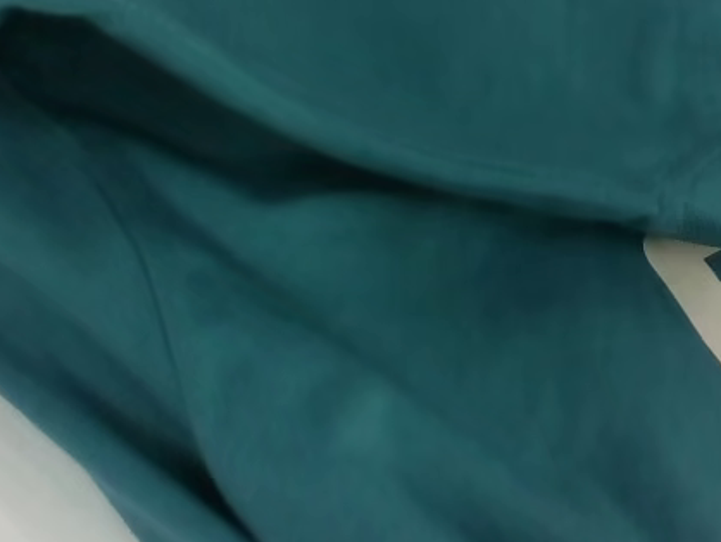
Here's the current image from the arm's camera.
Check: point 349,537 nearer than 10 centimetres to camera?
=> No.
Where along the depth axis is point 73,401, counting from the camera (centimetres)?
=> 19.0 centimetres.
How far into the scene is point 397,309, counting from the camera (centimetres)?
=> 22.1 centimetres.
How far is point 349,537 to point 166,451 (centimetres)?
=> 3.7 centimetres.
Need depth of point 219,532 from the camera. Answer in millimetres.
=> 189 millimetres.
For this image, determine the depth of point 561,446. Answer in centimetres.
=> 22.2 centimetres.
